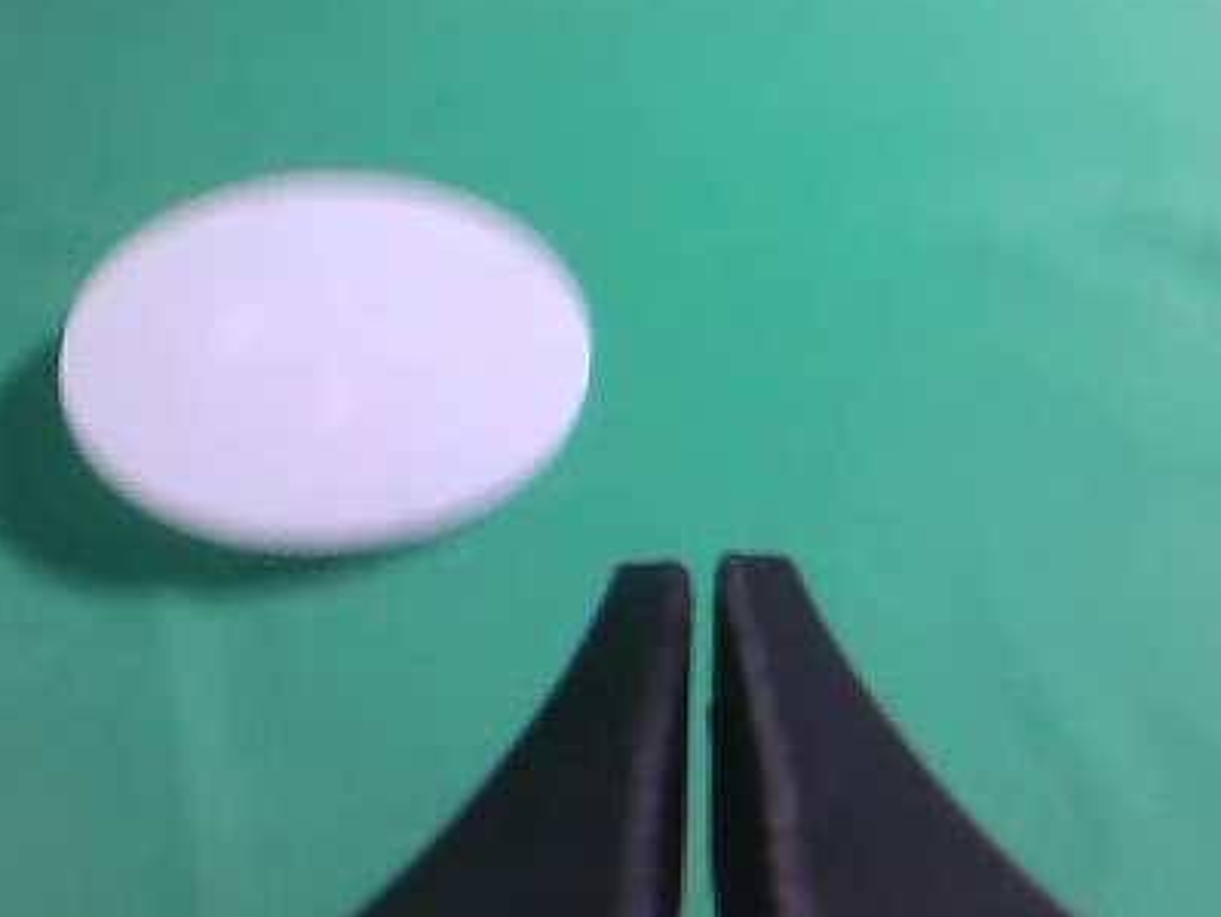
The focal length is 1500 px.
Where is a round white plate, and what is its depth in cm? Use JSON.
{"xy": [317, 360], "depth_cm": 34.9}
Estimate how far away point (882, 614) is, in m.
0.296
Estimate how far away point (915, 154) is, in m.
0.427
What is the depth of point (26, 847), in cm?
25.8
